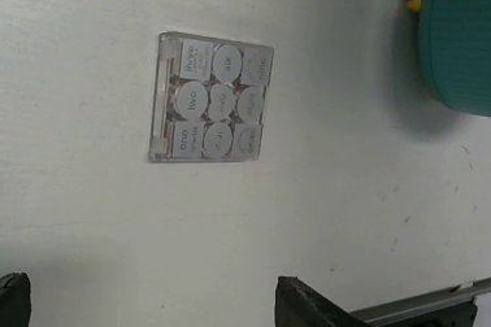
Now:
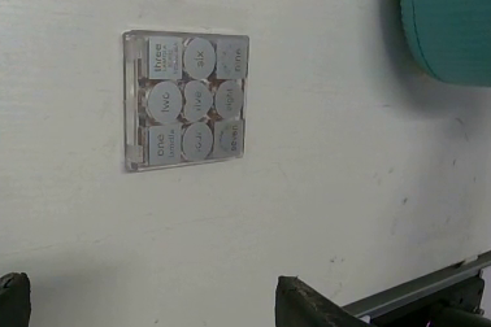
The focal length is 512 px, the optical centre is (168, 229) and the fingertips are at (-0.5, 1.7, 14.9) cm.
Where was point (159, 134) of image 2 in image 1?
[183, 129]
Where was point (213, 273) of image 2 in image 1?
[219, 267]
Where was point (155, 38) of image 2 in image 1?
[189, 40]
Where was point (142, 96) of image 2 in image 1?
[171, 93]
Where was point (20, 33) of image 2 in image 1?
[68, 23]
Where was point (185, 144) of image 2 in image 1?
[206, 141]
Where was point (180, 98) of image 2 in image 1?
[206, 98]
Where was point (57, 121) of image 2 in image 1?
[92, 108]
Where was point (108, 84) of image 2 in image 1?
[141, 79]
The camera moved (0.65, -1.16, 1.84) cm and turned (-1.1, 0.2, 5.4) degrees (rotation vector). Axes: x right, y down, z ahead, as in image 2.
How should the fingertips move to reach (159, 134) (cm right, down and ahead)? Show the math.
In image 1: (183, 129)
Lens distortion: small
Corrected for the turn = (183, 129) rotated by (1.1, -0.2, -5.4) degrees = (171, 118)
Shift in y = 118 − 134 = -16 px
Pixels from centre = 118 − 229 = -111 px
Depth = (focal length × move down − pixels from centre × move ahead) / shift = (512 × (-1.16) − (-111) × 1.84) / (-16) = (-593.92 − (-204.24)) / (-16) = -389.68 / (-16) = 24.4 cm
Right of the camera = (x − centre x) × depth / focal length = (159 − 168) × 24.4 / 512 = -0.4 cm
Down from the camera = (y − centre y) × depth / focal length = (134 − 229) × 24.4 / 512 = -4.5 cm
Offset = (right, down, depth) − fingertips = (-0.4, -4.5, 24.4) − (-0.5, 1.7, 14.9) = (0.1, -6.2, 9.5) cm
If I closed now, would that point be between the fingertips? no
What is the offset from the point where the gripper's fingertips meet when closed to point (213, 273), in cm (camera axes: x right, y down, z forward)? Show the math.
In image 1: (219, 267)
Lens distortion: small
Corrected for the turn = (219, 267) rotated by (1.1, -0.2, -5.4) degrees = (220, 252)
Shift in y = 252 − 273 = -21 px
Pixels from centre = 252 − 229 = 23 px
Depth = (focal length × move down − pixels from centre × move ahead) / shift = (512 × (-1.16) − 23 × 1.84) / (-21) = (-593.92 − 42.32) / (-21) = -636.24 / (-21) = 30.3 cm
Right of the camera = (x − centre x) × depth / focal length = (213 − 168) × 30.3 / 512 = 2.7 cm
Down from the camera = (y − centre y) × depth / focal length = (273 − 229) × 30.3 / 512 = 2.6 cm
Offset = (right, down, depth) − fingertips = (2.7, 2.6, 30.3) − (-0.5, 1.7, 14.9) = (3.2, 0.9, 15.4) cm
If I closed now, would that point be between the fingertips? no
